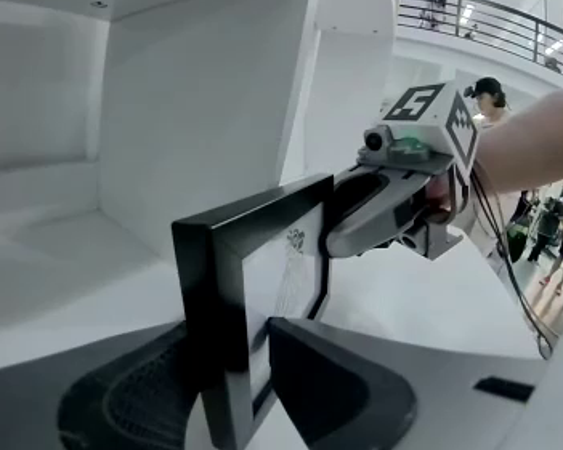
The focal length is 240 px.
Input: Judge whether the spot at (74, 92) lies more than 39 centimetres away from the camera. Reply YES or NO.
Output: NO
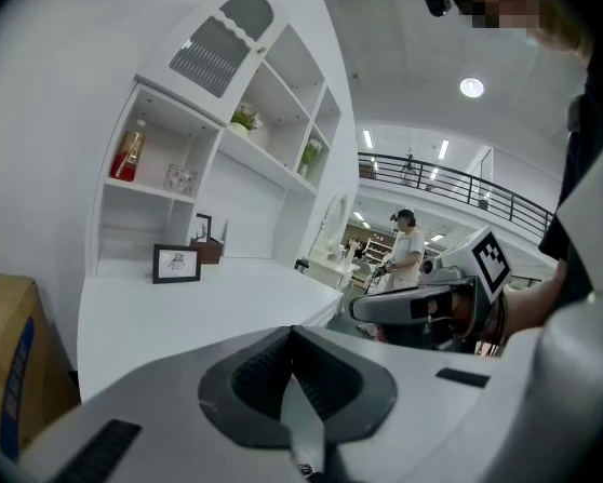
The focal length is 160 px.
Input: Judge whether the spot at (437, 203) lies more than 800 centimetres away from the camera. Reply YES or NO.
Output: NO
